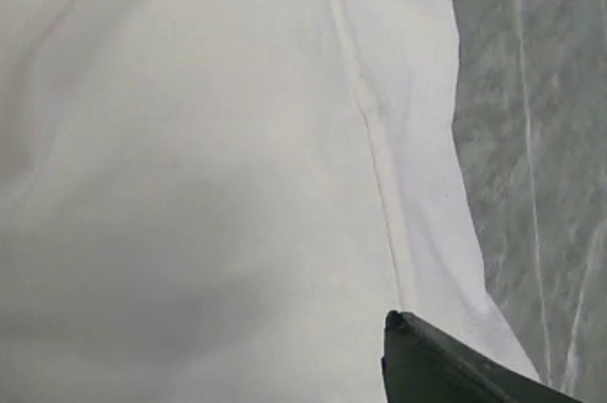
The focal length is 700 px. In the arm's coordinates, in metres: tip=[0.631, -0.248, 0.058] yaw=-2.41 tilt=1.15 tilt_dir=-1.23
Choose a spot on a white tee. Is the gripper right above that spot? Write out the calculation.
White tee: at (175, 129)
Spot straight below the gripper: (111, 321)
Offset right in the picture ≈ 0.018 m
Offset up in the picture ≈ 0.052 m
Picture right, in the arm's axes = (cos(yaw), sin(yaw)) = (cos(-2.41), sin(-2.41)) = (-0.744, -0.668)
Picture up, in the arm's axes = (-sin(yaw), cos(yaw)) = (0.668, -0.744)
Move = offset right × picture right + offset up × picture up = 0.018 × (-0.744, -0.668) + 0.052 × (0.668, -0.744) = (0.021, -0.051) m
Target = tip + move = (0.631, -0.248) + (0.021, -0.051) = (0.652, -0.299) m
Length of the move = √(0.021² + (-0.051)²) = 0.055 m
Lined up (within 0.02 m)? 0.055 ≥ 0.02, so no
